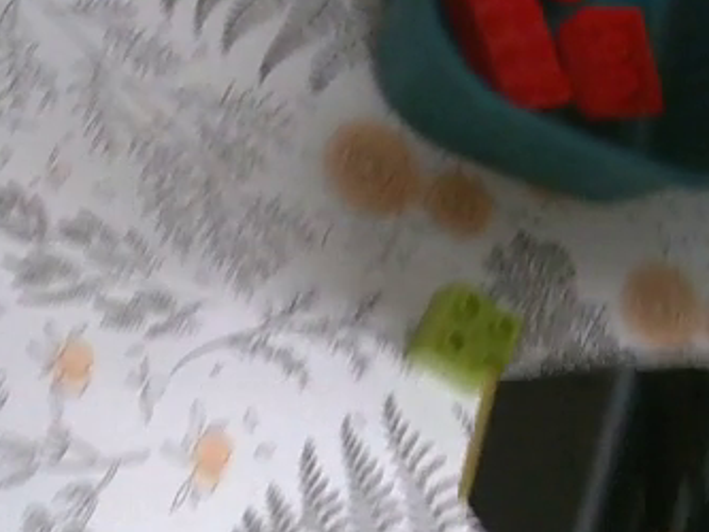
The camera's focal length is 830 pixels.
point column 533, row 437 or point column 284, row 330 in front: Point column 533, row 437.
point column 618, row 88 range from camera: 14.4 inches.
distance point column 145, row 530 to point column 92, row 443: 1.4 inches.
distance from camera to point column 92, row 443: 10.8 inches.
